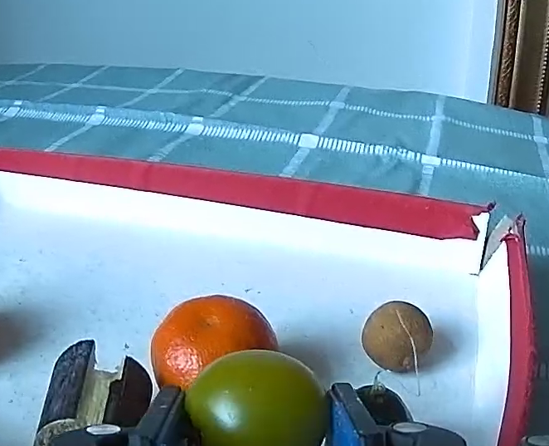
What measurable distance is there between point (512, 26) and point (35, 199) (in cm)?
62.1

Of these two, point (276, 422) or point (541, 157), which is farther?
point (541, 157)

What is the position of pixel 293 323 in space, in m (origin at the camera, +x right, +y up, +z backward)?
(0.008, -0.042, -0.258)

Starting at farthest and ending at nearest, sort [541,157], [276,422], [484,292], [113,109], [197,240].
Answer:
[113,109]
[541,157]
[197,240]
[484,292]
[276,422]

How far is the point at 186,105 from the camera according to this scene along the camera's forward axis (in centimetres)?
53.5

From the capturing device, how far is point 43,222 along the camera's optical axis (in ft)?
1.073

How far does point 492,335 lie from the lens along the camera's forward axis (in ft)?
0.779

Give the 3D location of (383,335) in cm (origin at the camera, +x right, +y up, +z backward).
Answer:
(4.1, -4.2, -22.7)

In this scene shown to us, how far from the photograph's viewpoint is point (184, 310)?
0.208 metres

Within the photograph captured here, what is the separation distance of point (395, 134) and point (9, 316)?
0.330 metres

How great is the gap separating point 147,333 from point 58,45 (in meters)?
0.710

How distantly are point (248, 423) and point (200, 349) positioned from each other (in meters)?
0.078

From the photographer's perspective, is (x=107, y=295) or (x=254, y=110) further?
(x=254, y=110)

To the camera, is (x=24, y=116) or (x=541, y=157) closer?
(x=541, y=157)

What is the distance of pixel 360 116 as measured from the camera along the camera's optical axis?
1.700 ft

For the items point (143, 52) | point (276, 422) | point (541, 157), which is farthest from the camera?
point (143, 52)

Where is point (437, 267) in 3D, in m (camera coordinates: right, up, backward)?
(0.079, -0.021, -0.292)

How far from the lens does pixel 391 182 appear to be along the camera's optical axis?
399 mm

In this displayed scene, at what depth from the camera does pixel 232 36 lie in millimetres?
827

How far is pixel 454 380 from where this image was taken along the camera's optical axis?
227 mm

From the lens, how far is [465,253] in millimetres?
289

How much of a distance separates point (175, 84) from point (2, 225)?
314 mm

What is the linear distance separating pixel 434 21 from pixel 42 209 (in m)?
0.646
